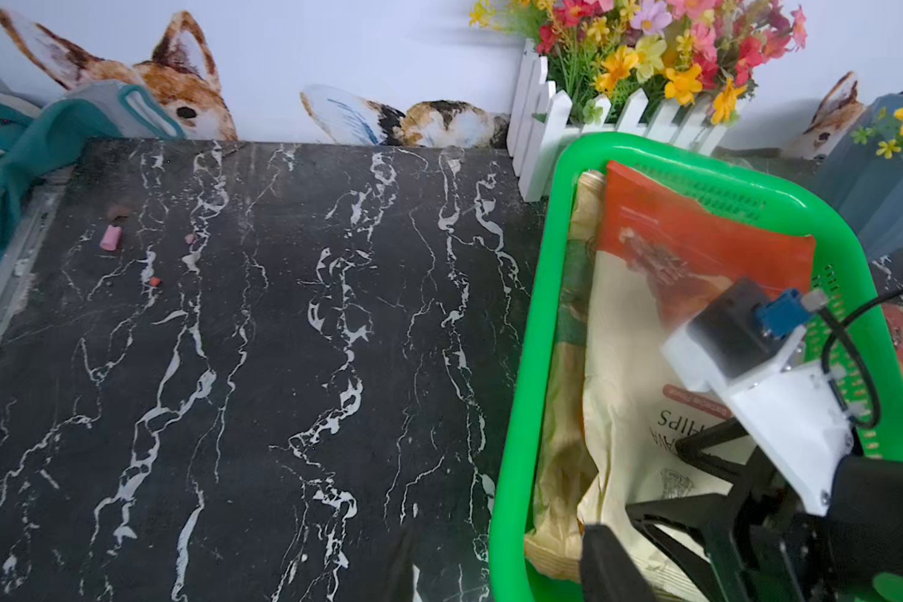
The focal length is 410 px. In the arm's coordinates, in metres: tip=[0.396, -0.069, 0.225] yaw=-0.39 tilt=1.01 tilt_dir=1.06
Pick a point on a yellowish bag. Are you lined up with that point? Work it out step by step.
Yellowish bag: at (558, 465)
Going straight down, the gripper lands at: (448, 562)
Offset right in the image: about 0.062 m
Offset up in the image: about 0.049 m
Image right, in the arm's axes = (cos(yaw), sin(yaw)) = (cos(-0.39), sin(-0.39)) = (0.925, -0.380)
Image up, in the arm's axes = (-sin(yaw), cos(yaw)) = (0.380, 0.925)
Move = offset right * image right + offset up * image up = 0.062 * (0.925, -0.380) + 0.049 * (0.380, 0.925) = (0.076, 0.022) m
Goal = tip + move = (0.396, -0.069) + (0.076, 0.022) = (0.472, -0.047) m
Length of the move = sqrt(0.076^2 + 0.022^2) = 0.079 m
Lined up (within 0.02 m)? 0.079 >= 0.02, so no
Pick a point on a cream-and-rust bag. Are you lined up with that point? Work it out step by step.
Cream-and-rust bag: at (622, 350)
Going straight down, the gripper lands at: (448, 562)
Offset right in the image: about 0.106 m
Offset up in the image: about 0.117 m
Image right, in the arm's axes = (cos(yaw), sin(yaw)) = (cos(-0.39), sin(-0.39)) = (0.925, -0.380)
Image up, in the arm's axes = (-sin(yaw), cos(yaw)) = (0.380, 0.925)
Move = offset right * image right + offset up * image up = 0.106 * (0.925, -0.380) + 0.117 * (0.380, 0.925) = (0.143, 0.068) m
Goal = tip + move = (0.396, -0.069) + (0.143, 0.068) = (0.539, -0.001) m
Length of the move = sqrt(0.143^2 + 0.068^2) = 0.158 m
Lined up (within 0.02 m)? 0.158 >= 0.02, so no
